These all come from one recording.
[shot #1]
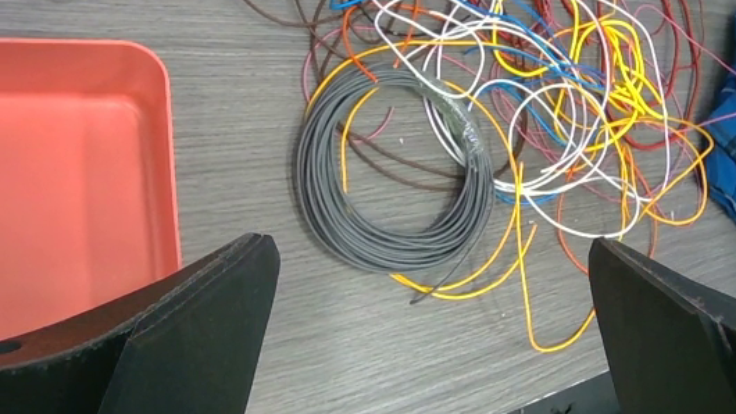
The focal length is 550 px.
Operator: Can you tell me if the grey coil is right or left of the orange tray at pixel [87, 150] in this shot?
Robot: right
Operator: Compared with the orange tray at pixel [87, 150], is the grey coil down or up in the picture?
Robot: down
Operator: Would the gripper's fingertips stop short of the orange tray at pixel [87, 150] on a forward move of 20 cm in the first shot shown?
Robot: nope
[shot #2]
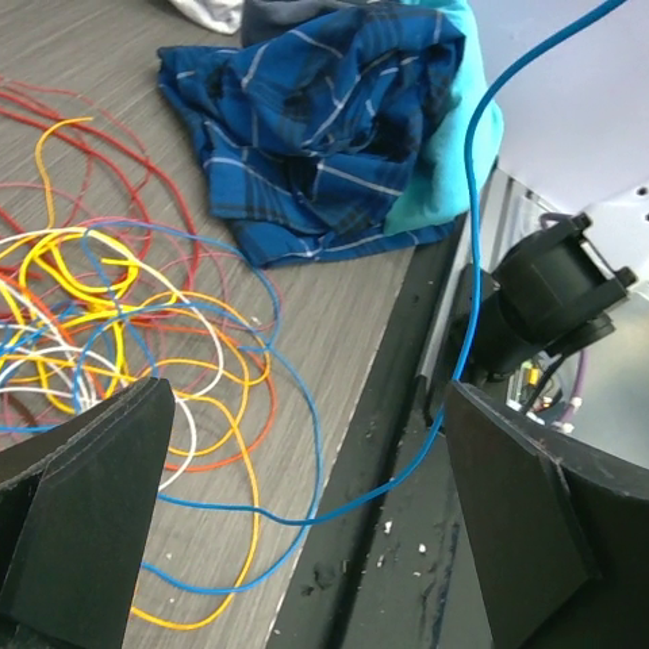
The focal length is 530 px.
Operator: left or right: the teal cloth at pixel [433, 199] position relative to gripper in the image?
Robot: right
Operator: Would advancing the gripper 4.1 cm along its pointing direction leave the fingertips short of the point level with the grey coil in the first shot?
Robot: yep
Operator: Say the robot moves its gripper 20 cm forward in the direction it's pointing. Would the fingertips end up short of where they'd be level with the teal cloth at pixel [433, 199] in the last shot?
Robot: yep
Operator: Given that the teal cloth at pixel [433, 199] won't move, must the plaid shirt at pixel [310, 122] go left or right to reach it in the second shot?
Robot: right
